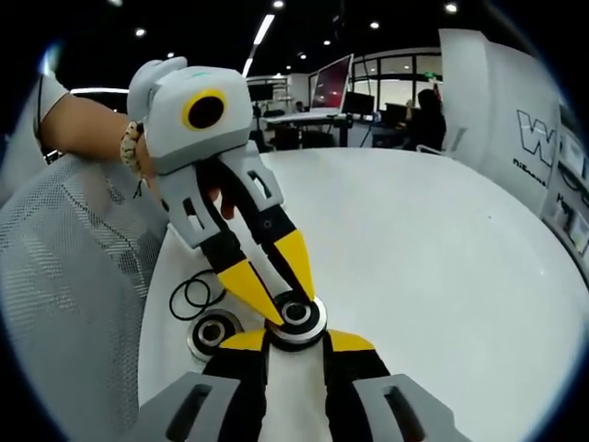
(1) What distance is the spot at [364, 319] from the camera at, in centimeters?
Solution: 14 cm
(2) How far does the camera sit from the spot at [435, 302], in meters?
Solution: 0.14 m
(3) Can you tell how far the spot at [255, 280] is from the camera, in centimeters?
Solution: 11 cm
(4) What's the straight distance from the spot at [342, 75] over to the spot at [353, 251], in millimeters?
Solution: 634 mm
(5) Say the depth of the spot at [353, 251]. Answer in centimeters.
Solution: 20 cm
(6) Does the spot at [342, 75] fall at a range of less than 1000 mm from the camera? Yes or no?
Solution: yes
